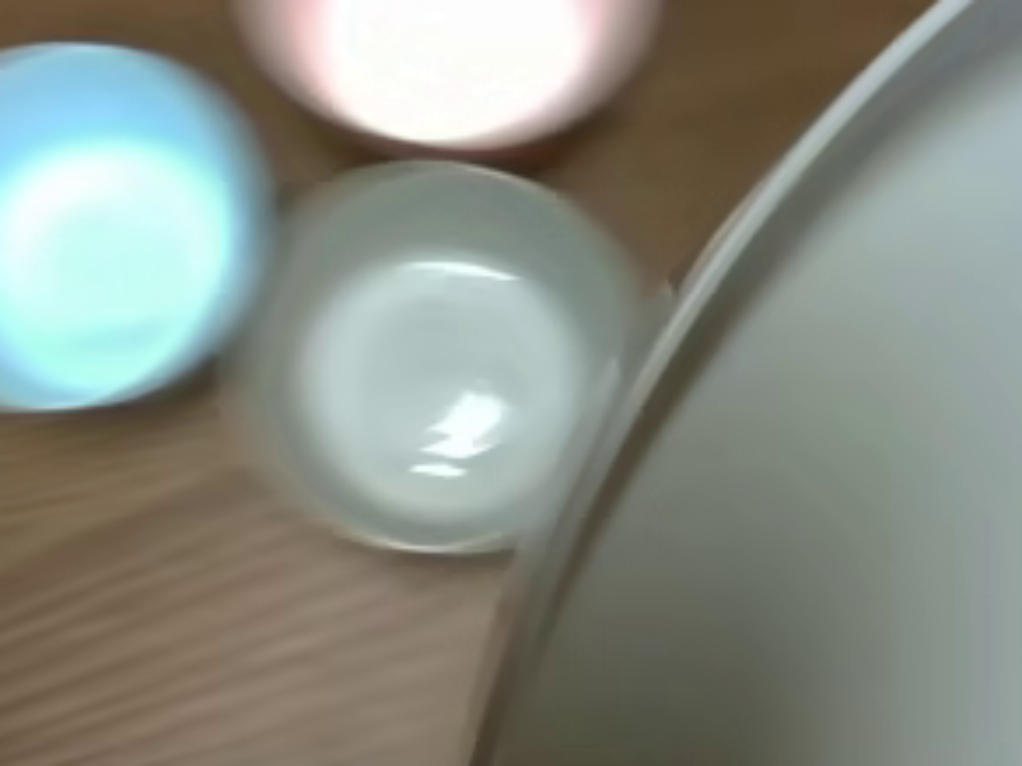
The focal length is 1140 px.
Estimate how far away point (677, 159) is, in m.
0.39
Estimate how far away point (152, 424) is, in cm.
38.6
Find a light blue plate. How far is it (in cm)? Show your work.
Position in the image: (61, 197)
Endpoints: (59, 47), (59, 407)
Apparent size = 407 − 47 = 360 px
True size ≈ 11.8 cm
Distance = focal length × true size / apparent size = 1140 × 11.8 / 360 = 37.4 cm
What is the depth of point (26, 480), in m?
0.38
